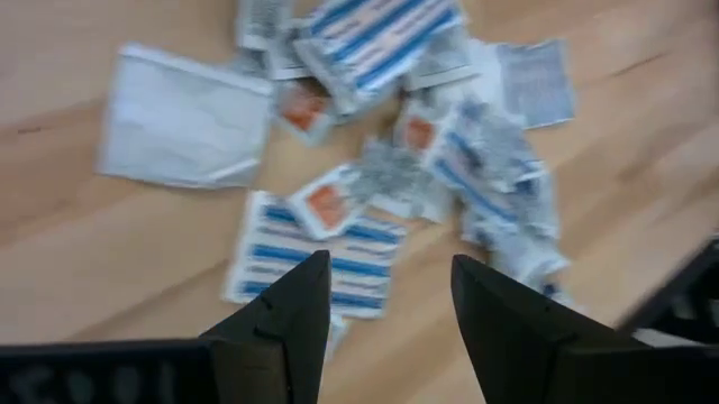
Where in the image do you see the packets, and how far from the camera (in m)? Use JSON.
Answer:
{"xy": [371, 156], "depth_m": 0.199}

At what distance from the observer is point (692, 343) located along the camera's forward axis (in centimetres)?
54.6

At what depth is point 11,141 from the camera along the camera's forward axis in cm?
13.8

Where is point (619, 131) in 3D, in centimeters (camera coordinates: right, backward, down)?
(21.1, -29.6, -6.1)

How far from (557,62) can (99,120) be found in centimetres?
27.7

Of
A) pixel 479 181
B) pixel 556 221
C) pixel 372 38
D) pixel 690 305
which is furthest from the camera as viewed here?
pixel 690 305

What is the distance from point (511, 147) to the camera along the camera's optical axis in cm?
22.7

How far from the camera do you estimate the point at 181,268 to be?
167 millimetres

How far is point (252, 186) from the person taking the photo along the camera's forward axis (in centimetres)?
17.6

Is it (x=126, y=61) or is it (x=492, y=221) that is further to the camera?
(x=492, y=221)

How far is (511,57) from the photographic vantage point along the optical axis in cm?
23.2

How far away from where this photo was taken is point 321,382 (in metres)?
0.202

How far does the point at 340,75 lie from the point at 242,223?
0.086 metres

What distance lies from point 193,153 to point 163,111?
0.021 metres

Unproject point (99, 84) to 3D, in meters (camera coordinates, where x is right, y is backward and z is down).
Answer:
(-0.108, -0.147, -0.050)

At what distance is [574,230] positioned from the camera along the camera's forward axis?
27.9 cm

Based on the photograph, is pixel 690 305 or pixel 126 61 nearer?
pixel 126 61

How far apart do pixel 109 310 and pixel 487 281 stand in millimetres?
158
